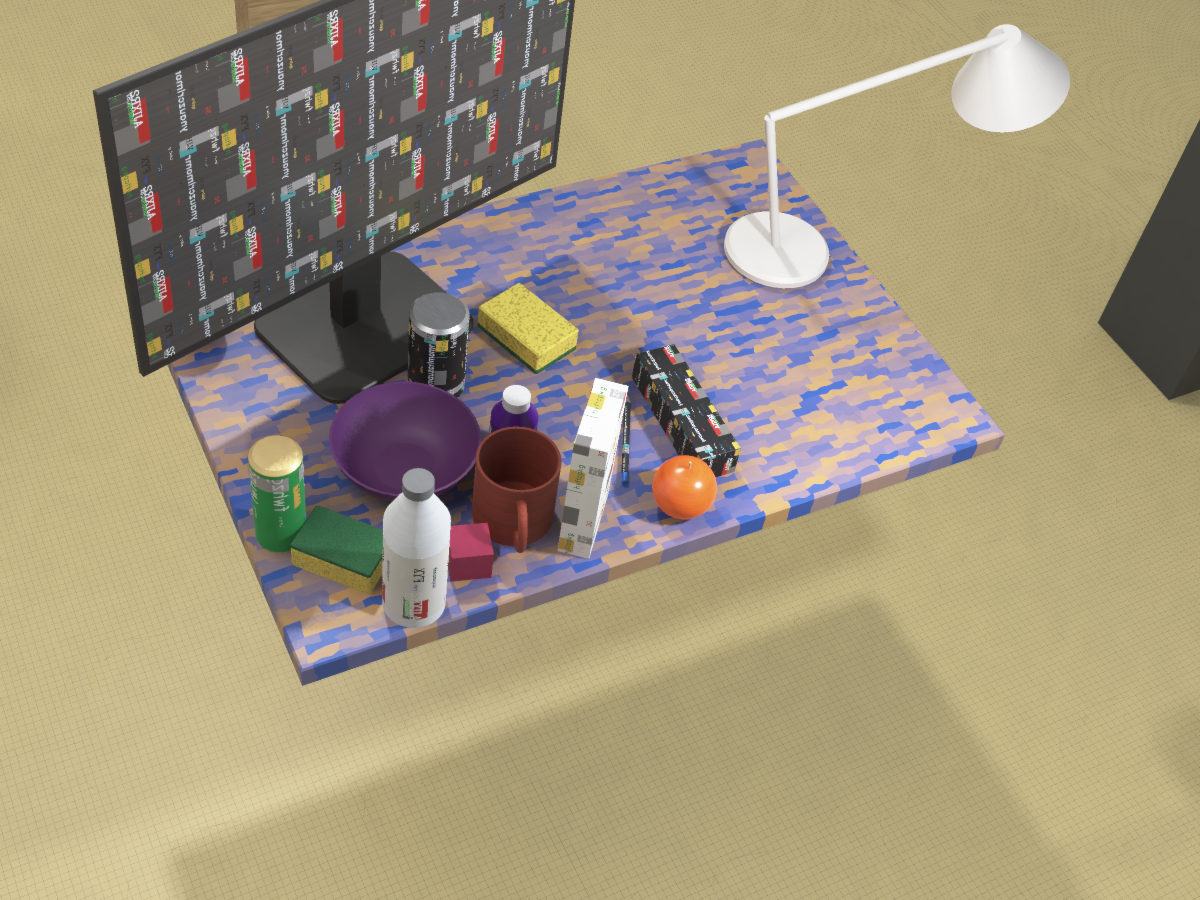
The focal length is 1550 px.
Prompt: From where the camera sits, does the spot at pixel <27, 578> lie nearer than the pen at <626, 441>? Return a boolean.
Response: false

Prompt: Estimate, in the real 3D scene, the distance from the pen at <626, 441> to the sponge at <527, 328>. [m] Roughly is fine.
Response: 0.2 metres

Prompt: how far away is the mug at <516, 470> from the camera in this shot
[m] Roughly is fine.
Response: 1.7 metres

Prompt: Out of the spot at pixel <621, 551> and the spot at pixel <855, 31>, which is closer in?
Response: the spot at pixel <621, 551>

Prompt: which of the spot at pixel <403, 238> and the spot at pixel <215, 703> does the camera see from farther away
Response: the spot at pixel <215, 703>

Prompt: Find the depth of the block at <470, 552>. [m] Roughly is fine.
Response: 1.6 metres

Prompt: Given the sponge at <527, 328> and the spot at pixel <612, 70>, return the one farther from the camera.
Response: the spot at pixel <612, 70>

Prompt: The spot at pixel <359, 279> is less than 1 metre from camera, true? Return a boolean.
Response: false

